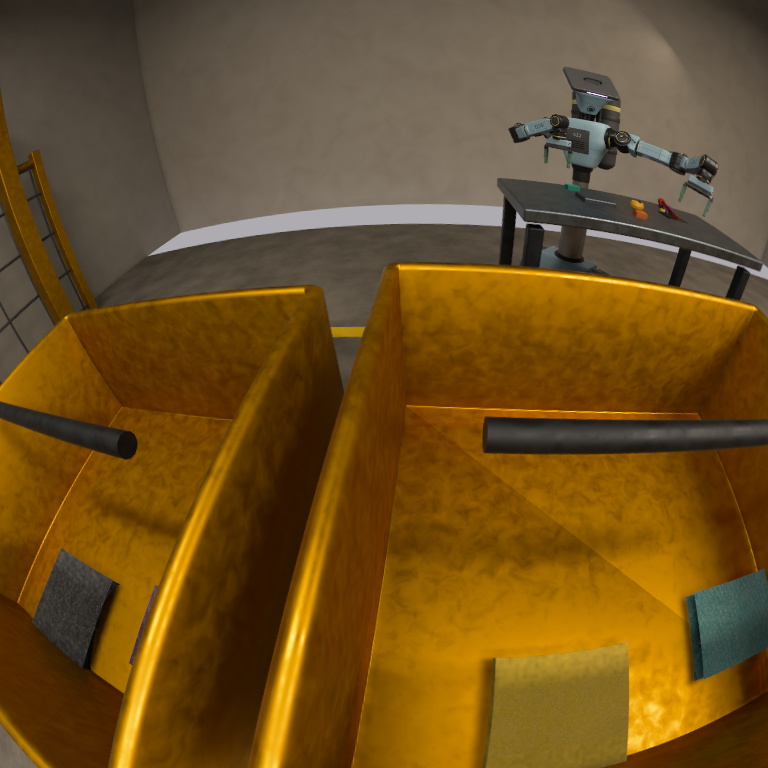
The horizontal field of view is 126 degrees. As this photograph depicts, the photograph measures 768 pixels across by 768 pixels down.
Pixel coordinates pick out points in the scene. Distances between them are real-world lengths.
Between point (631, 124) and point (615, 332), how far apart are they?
13.734ft

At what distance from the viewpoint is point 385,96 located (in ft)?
10.468

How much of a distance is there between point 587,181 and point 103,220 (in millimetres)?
5116

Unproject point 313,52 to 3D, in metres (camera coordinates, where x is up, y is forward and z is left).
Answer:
(4.005, 2.809, 0.852)

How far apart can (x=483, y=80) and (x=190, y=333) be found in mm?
4206

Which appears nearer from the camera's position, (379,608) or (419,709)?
(419,709)

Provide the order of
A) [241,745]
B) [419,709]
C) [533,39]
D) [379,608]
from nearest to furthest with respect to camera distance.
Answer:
[241,745]
[419,709]
[379,608]
[533,39]

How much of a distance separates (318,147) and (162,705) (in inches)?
194.98

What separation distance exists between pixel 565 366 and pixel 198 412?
1.636 m

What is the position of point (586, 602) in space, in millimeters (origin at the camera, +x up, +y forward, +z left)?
(-682, 813, -632)

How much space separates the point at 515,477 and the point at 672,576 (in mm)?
733

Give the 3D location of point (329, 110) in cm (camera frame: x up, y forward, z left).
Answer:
(338.7, 336.9, 67.5)

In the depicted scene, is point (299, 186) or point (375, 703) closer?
point (375, 703)

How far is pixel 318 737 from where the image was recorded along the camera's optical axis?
1.092 feet

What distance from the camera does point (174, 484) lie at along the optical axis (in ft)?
4.119

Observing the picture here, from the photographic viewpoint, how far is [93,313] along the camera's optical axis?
3.835 feet

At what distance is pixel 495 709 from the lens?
598mm

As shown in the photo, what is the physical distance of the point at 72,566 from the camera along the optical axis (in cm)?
88.3

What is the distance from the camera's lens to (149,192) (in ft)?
12.532

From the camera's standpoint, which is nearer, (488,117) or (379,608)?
(379,608)

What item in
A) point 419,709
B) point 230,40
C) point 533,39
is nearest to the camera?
point 419,709

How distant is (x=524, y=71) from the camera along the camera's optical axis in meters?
2.681

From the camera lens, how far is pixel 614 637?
0.704 meters
